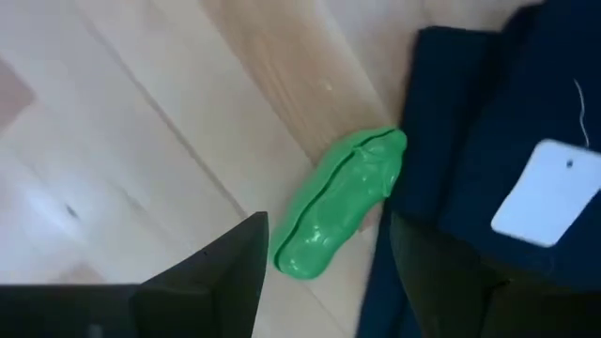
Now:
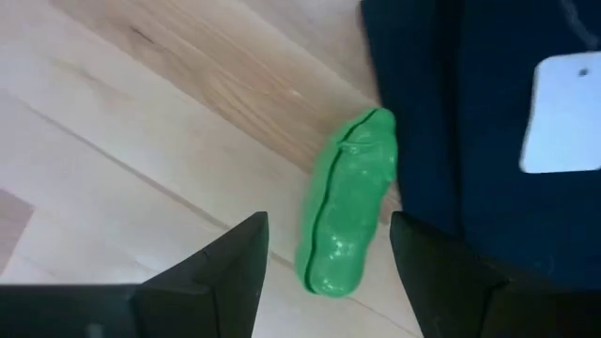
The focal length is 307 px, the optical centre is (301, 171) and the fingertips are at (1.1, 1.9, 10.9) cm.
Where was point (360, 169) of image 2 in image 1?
[361, 175]
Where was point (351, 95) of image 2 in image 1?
[375, 106]
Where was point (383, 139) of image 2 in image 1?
[392, 158]
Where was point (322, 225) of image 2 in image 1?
[312, 213]
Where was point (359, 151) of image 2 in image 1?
[368, 160]
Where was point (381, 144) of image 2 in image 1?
[389, 161]
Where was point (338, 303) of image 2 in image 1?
[295, 283]
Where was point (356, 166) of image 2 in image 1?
[359, 171]
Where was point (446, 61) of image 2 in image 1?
[468, 110]
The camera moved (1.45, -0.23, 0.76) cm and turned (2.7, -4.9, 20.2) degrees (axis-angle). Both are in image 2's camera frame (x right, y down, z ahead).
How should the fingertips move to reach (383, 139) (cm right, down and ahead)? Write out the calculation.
Same point in image 1: (392, 158)
Lens distortion: small
Without the rotation = (392, 158) rotated by (-2.7, 4.9, -20.2) degrees = (413, 136)
Parallax in x = 413 - 383 = 30 px
Pixels from centre = 413 - 301 = 112 px
Depth = (focal length · move right - pixels from centre · move ahead) / parallax = (307 · 1.45 - 112 · 0.76) / 30 = (445.15 - 85.12) / 30 = 360.03 / 30 = 12.0 cm
Right of the camera = (x - centre x) · depth / focal length = (383 - 301) · 12.0 / 307 = 3.2 cm
Down from the camera = (y - centre y) · depth / focal length = (139 - 171) · 12.0 / 307 = -1.3 cm
From the fingertips = (right, down, depth) - fingertips = (3.2, -1.3, 12.0) - (1.1, 1.9, 10.9) = (2.1, -3.2, 1.1) cm
Between the fingers? no
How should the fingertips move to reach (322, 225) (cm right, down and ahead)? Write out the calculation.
Same point in image 1: (312, 213)
Lens distortion: small
Without the rotation = (312, 213) rotated by (-2.7, 4.9, -20.2) degrees = (355, 217)
Parallax in x = 355 - 322 = 33 px
Pixels from centre = 355 - 301 = 54 px
Depth = (focal length · move right - pixels from centre · move ahead) / parallax = (307 · 1.45 - 54 · 0.76) / 33 = (445.15 - 41.04) / 33 = 404.11 / 33 = 12.2 cm
Right of the camera = (x - centre x) · depth / focal length = (322 - 301) · 12.2 / 307 = 0.8 cm
Down from the camera = (y - centre y) · depth / focal length = (225 - 171) · 12.2 / 307 = 2.1 cm
From the fingertips = (right, down, depth) - fingertips = (0.8, 2.1, 12.2) - (1.1, 1.9, 10.9) = (-0.3, 0.2, 1.3) cm
Between the fingers? maybe
